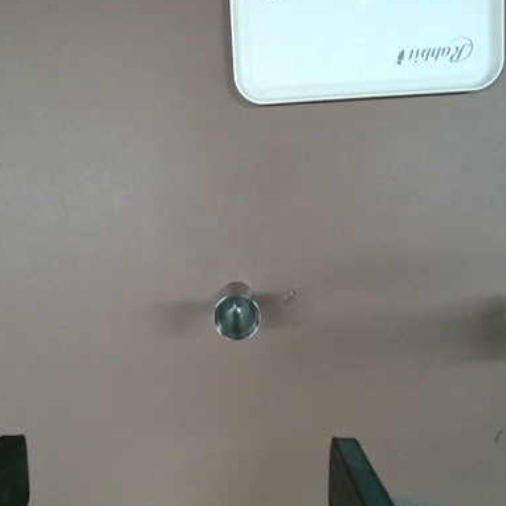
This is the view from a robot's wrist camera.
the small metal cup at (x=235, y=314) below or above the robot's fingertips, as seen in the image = above
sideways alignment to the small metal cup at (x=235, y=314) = 34 millimeters right
